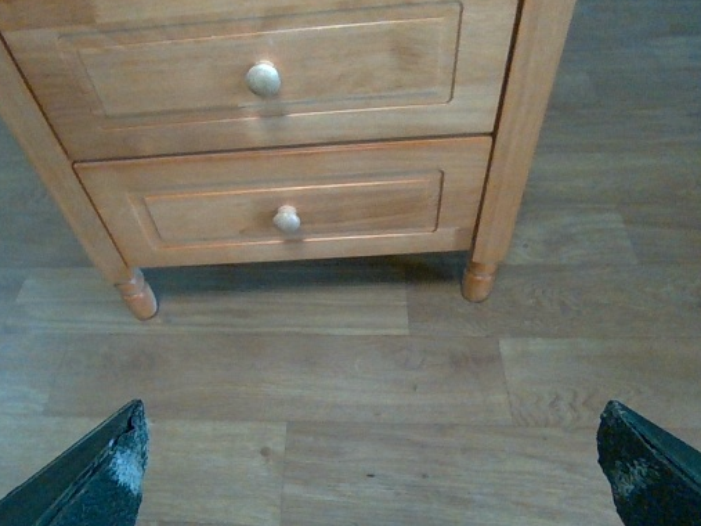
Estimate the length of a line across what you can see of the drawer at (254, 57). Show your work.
Physical size: about 36.4 cm
Opposite edges: (23, 74), (509, 40)
Size in the image = sqrt((509 - 23)^2 + (74 - 40)^2) = 487 px
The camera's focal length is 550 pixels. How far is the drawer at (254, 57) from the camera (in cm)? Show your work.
Depth = focal length * physical size / size in the image = 550 * 36.4 / 487 = 41.1 cm
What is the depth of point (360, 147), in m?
0.47
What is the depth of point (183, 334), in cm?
67.5
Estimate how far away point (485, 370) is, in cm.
61.2
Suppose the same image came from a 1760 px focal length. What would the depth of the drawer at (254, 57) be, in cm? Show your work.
Depth = focal length * physical size / size in the image = 1760 * 36.4 / 487 = 131.5 cm
